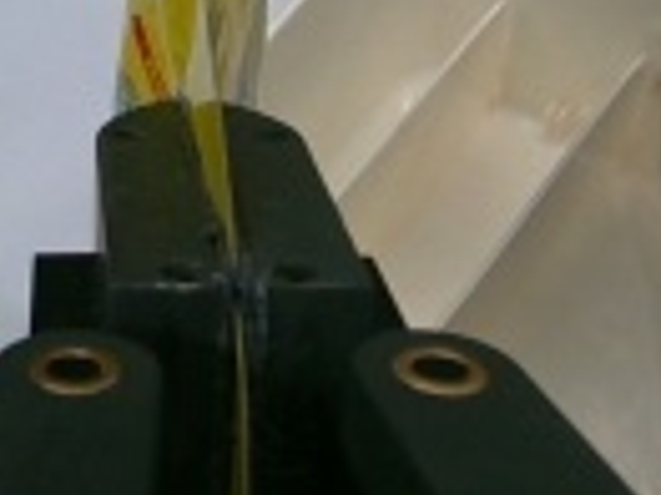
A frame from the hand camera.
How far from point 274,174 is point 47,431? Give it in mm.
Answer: 41 millimeters
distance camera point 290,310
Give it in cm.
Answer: 8 centimeters
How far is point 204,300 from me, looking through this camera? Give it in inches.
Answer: 3 inches
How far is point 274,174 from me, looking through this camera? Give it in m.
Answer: 0.10 meters
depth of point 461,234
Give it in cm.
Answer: 40 centimeters
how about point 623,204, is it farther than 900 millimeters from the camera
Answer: no
